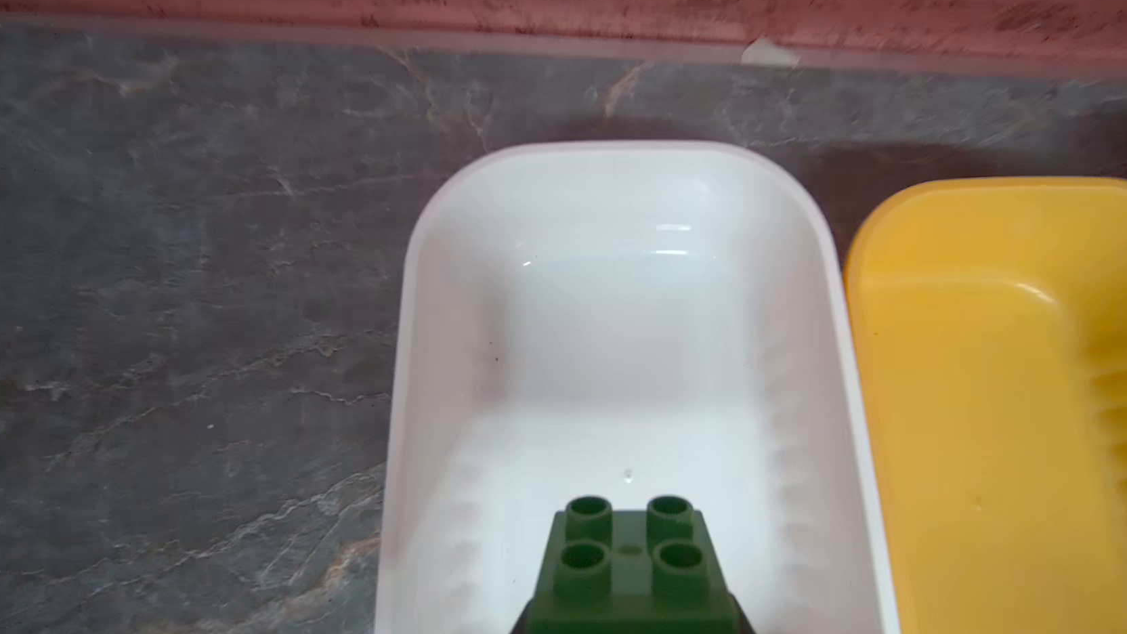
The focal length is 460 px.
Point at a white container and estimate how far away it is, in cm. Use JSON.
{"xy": [623, 356], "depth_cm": 22.7}
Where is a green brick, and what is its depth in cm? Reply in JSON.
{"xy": [632, 616], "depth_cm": 6.8}
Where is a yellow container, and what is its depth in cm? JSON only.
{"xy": [1070, 348], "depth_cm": 23.3}
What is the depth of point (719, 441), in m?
0.219
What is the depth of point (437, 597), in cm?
17.2
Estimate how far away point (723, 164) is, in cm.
18.7
